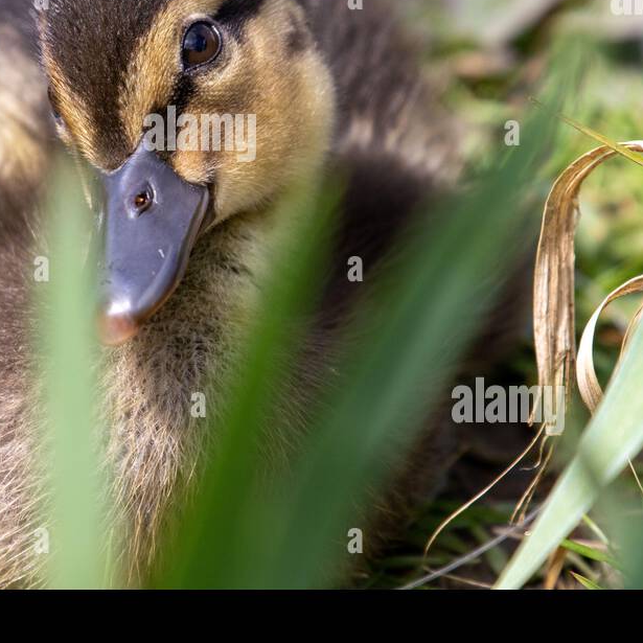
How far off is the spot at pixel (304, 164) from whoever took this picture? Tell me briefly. Roughly 262 mm from the viewpoint.
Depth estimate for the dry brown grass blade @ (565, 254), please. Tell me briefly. Estimated at 258 mm.
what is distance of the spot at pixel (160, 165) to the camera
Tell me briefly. I'd say 246 mm.
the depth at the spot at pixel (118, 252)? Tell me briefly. The depth is 243 mm.
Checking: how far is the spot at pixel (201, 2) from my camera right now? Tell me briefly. 249 mm.
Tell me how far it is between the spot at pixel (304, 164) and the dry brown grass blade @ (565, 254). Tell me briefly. That's roughly 31 mm.
